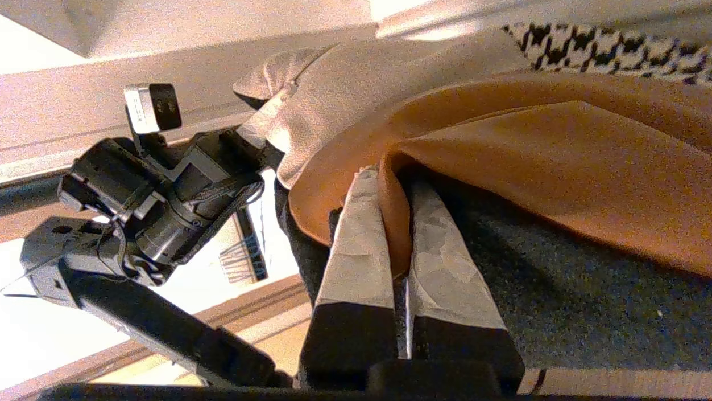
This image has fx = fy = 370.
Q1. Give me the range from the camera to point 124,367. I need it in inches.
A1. 50.6 in.

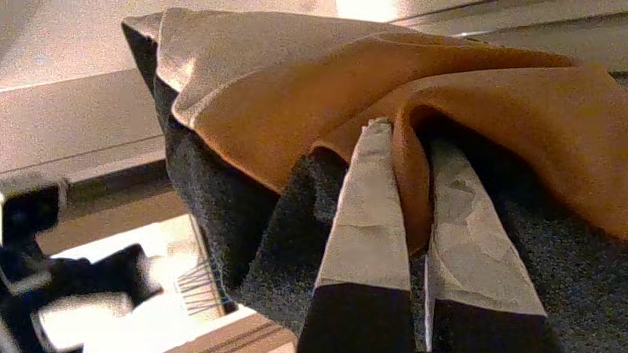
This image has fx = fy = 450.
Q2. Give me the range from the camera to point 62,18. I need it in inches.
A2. 20.9 in.

